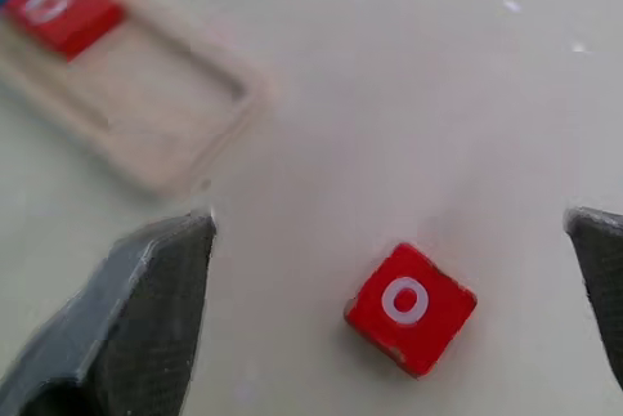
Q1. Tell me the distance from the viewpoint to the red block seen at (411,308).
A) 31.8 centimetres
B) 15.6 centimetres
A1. B)

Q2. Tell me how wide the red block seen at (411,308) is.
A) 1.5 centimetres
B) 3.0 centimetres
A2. B)

